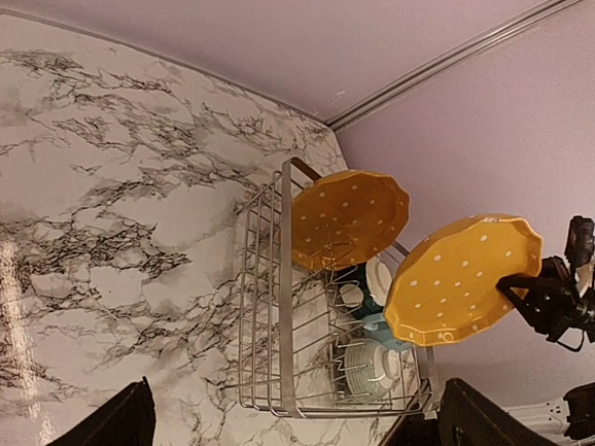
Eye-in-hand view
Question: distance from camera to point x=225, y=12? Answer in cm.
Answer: 45.9 cm.

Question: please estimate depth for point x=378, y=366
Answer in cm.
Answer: 47.3 cm.

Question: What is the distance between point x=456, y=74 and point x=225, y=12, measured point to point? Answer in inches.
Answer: 23.3 in.

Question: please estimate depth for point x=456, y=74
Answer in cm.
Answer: 75.7 cm.

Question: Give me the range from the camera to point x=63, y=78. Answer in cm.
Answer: 31.6 cm.

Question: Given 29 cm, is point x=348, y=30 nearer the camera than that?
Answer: No.

